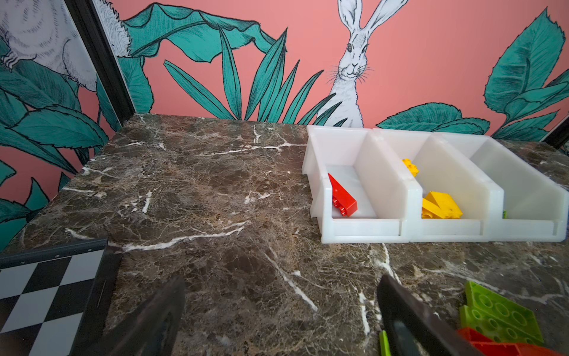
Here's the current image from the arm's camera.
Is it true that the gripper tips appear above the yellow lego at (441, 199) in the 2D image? No.
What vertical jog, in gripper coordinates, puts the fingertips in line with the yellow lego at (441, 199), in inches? Move the gripper 3.5 inches down.
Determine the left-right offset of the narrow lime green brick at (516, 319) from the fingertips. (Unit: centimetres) Close to 26.8 centimetres to the right.
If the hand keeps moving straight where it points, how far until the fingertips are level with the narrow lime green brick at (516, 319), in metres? Roughly 0.067 metres.
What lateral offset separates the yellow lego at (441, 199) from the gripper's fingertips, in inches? Just about 10.2 inches to the right.
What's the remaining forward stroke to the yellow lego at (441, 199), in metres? Estimated 0.198 metres.
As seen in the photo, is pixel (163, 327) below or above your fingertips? In the photo, pixel (163, 327) is below the fingertips.
